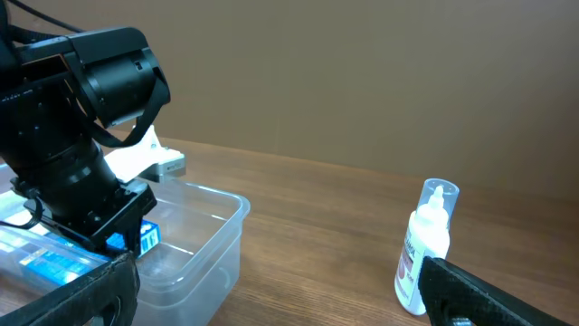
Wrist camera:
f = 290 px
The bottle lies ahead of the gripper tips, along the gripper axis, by 5.6 inches.
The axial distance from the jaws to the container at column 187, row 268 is 3.6 inches.
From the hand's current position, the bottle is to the right.
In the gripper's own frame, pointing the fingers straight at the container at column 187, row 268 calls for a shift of 2.9 inches left and 3.6 inches down.
